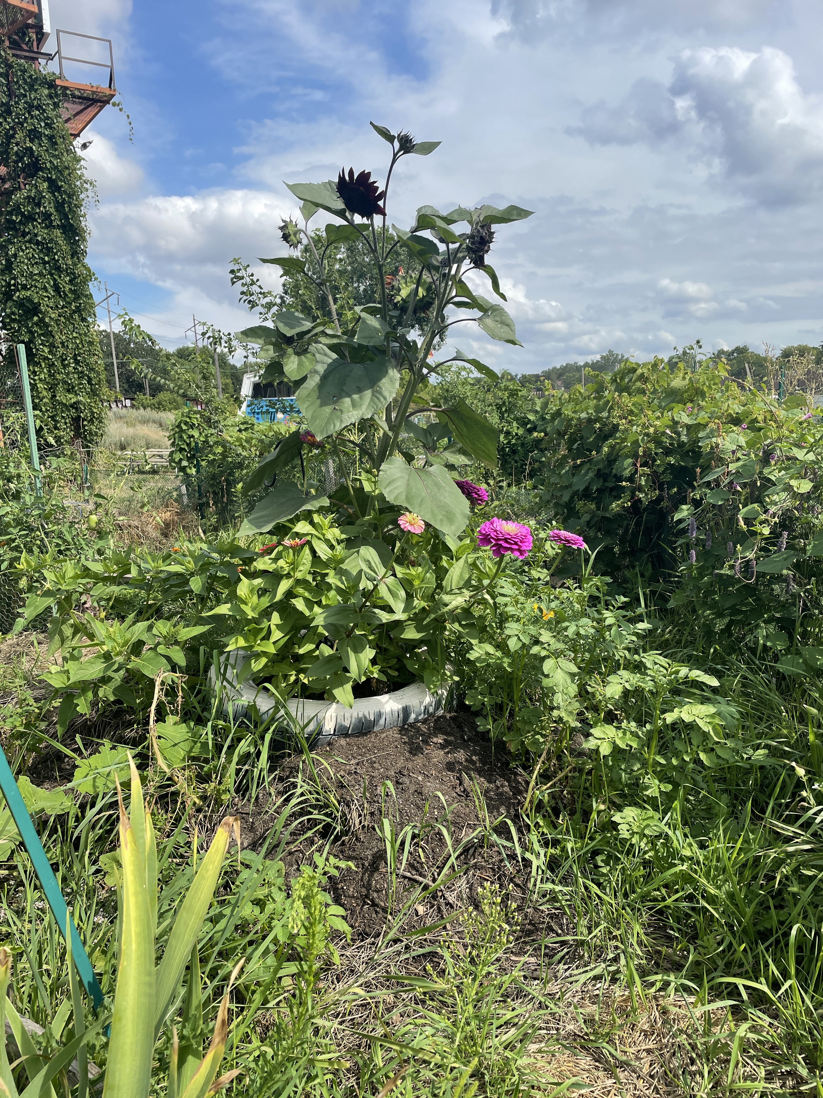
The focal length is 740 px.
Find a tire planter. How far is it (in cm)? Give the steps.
Location: (328, 713)
Opposite edges: (212, 686), (442, 710)
Size in pixels = √((442 − 212)² + (710 − 686)²) = 231 px
Physical size ≈ 61.4 cm
Distance = focal length × physical size / size in pixels = 740 × 61.4 / 231 = 196.7 cm
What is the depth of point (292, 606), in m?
1.982
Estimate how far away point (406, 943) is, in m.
1.660
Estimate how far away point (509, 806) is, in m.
1.883
